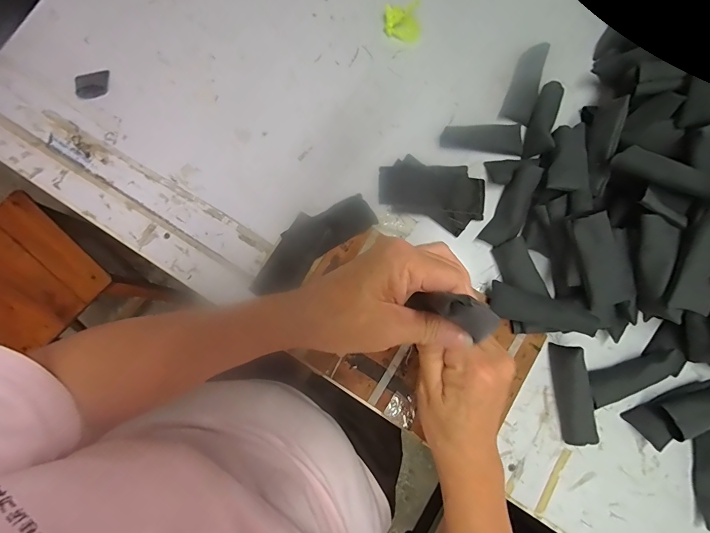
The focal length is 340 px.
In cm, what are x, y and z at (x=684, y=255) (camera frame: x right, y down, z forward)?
(32.2, -1.1, 33.7)

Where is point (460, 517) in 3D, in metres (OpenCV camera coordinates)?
(0.069, 0.165, 0.227)

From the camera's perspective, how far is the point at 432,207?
442mm

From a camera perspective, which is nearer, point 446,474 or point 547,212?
point 446,474

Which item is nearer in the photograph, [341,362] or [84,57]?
[341,362]

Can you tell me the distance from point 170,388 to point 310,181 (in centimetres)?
29.3

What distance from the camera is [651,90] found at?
378 millimetres

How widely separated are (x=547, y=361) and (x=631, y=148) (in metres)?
0.254

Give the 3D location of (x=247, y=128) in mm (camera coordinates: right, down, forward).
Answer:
(-146, -187, 465)

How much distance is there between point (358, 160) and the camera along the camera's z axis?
17.97 inches

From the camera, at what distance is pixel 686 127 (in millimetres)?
353

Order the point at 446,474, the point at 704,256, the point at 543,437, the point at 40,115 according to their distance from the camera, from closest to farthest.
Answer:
the point at 446,474 → the point at 704,256 → the point at 543,437 → the point at 40,115

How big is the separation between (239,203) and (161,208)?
10.2cm

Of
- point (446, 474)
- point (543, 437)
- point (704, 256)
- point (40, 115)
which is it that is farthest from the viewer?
point (40, 115)

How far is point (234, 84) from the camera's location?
48.2 cm

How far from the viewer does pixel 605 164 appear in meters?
0.389

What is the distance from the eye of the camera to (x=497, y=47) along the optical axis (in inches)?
19.56

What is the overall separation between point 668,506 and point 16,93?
961mm

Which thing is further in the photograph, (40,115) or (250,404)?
(40,115)

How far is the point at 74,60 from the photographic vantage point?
480 millimetres

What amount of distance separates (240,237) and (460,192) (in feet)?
0.947

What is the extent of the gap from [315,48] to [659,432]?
25.17 inches

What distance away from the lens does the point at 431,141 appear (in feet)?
1.513
